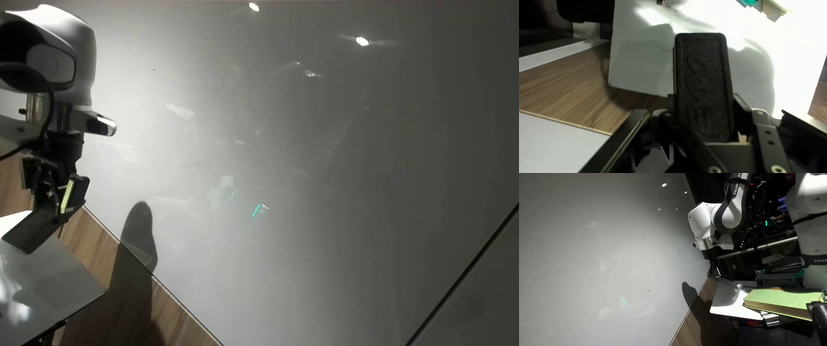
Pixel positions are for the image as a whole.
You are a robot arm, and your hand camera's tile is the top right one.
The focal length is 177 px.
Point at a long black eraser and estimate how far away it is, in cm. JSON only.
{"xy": [703, 72], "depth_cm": 15.8}
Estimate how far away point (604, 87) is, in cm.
62.9
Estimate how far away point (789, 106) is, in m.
0.243
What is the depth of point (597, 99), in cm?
55.2
